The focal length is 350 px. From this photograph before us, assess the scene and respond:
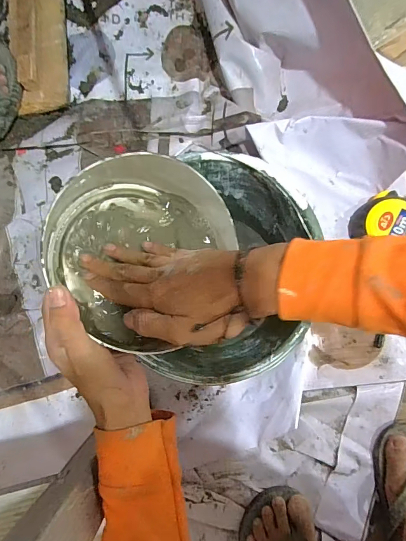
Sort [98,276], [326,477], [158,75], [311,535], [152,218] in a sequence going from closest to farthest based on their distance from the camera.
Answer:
[98,276], [152,218], [311,535], [326,477], [158,75]

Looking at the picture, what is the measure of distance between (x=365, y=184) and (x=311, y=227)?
8.35 inches

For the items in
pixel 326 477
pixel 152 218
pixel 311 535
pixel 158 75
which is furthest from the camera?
pixel 158 75

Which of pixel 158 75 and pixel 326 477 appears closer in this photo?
pixel 326 477

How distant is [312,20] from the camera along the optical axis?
1.559ft

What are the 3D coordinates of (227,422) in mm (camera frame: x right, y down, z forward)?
(34, 216, 484)

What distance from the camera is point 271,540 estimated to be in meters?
0.45

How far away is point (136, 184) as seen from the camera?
0.38 meters

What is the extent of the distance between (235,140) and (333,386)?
0.39 meters

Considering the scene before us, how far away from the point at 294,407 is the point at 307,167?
0.33 metres

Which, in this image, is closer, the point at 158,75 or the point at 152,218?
the point at 152,218

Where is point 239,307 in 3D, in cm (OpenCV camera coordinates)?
(2.7, 2.8, 25.8)

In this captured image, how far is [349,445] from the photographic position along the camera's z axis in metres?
0.49

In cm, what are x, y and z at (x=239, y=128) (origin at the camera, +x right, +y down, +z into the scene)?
(5.0, -19.8, 52.6)

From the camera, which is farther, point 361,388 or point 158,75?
point 158,75

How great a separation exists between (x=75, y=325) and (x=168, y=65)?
511 millimetres

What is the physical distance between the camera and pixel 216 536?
0.47 meters

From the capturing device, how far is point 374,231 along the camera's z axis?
1.642 feet

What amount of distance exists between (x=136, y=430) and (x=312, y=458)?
31.6 centimetres

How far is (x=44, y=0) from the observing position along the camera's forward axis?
0.62 m

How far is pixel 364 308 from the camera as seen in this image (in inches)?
8.59

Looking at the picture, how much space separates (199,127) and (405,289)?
0.45 metres

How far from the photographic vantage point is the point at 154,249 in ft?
1.19
